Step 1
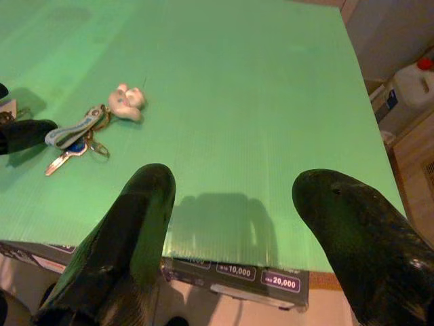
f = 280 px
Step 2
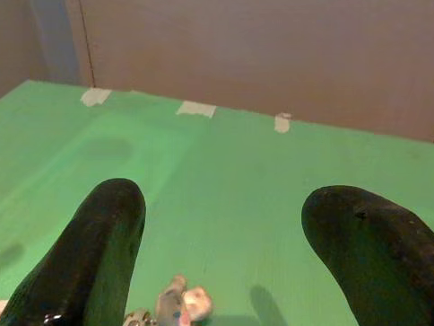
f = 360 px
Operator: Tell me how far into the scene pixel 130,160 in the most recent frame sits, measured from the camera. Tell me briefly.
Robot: That's 372 mm.
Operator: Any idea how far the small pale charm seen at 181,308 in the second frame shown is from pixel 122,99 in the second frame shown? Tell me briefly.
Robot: About 323 mm.
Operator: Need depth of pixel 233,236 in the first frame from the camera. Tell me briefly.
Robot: It's about 229 mm away.
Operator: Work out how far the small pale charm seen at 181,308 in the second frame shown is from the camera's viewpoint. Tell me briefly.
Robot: It's about 219 mm away.
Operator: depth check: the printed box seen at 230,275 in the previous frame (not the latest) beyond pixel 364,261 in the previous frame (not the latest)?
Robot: yes
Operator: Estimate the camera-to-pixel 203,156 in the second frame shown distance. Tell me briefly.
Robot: I'd estimate 386 mm.
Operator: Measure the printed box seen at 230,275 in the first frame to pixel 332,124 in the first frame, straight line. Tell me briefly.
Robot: I get 206 mm.
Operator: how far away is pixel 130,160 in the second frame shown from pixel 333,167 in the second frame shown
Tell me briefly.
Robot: That's roughly 213 mm.
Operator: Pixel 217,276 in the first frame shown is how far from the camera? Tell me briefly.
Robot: Its depth is about 212 mm.
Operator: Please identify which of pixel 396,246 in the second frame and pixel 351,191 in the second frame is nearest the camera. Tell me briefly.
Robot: Pixel 396,246 in the second frame is closer.
